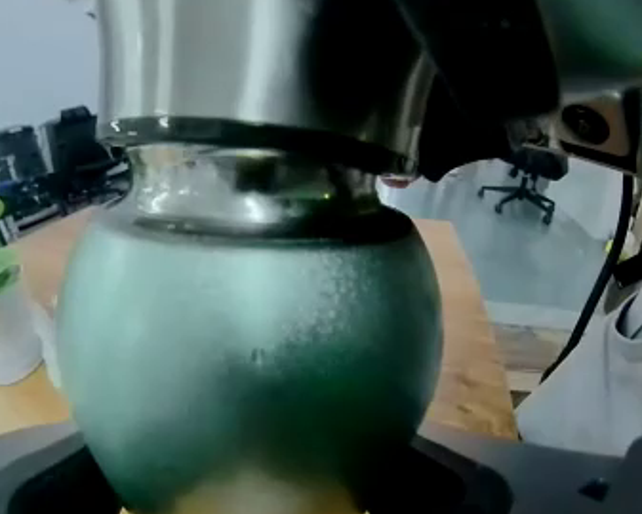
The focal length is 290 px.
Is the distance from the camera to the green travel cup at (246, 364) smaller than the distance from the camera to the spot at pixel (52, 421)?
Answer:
Yes.
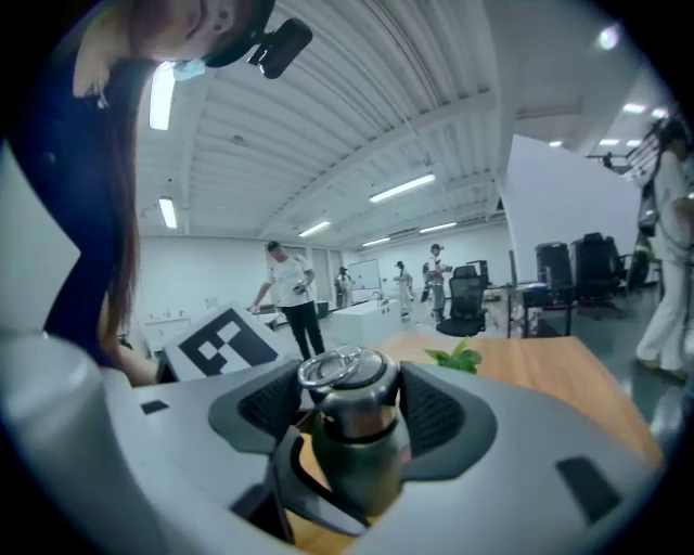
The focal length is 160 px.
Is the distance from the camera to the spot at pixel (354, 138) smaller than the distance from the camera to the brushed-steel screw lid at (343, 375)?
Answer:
No.
